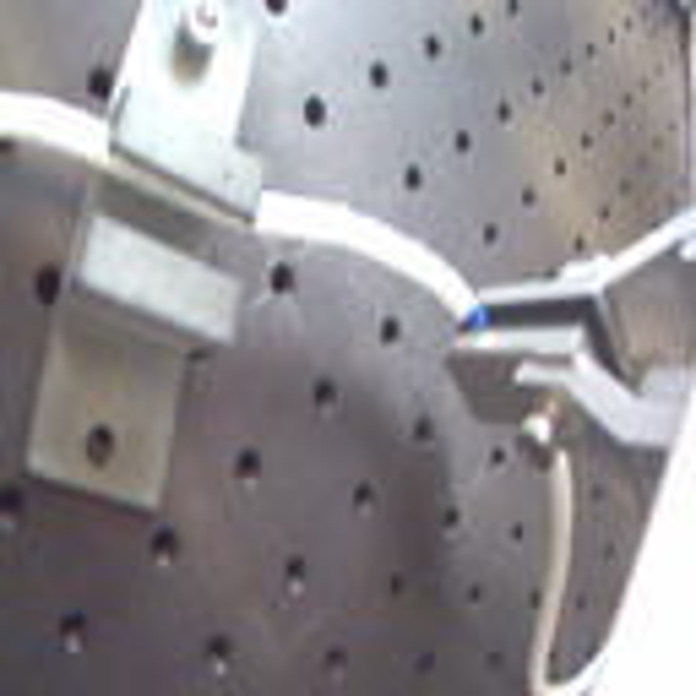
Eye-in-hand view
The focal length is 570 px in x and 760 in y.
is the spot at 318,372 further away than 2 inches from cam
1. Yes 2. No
1
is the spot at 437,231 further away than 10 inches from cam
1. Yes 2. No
2
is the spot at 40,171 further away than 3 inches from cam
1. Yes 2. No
1
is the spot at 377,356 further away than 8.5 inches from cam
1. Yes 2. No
2
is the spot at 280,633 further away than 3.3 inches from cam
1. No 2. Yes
2
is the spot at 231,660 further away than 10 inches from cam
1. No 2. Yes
1
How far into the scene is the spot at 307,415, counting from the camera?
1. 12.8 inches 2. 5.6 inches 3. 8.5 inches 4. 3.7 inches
2
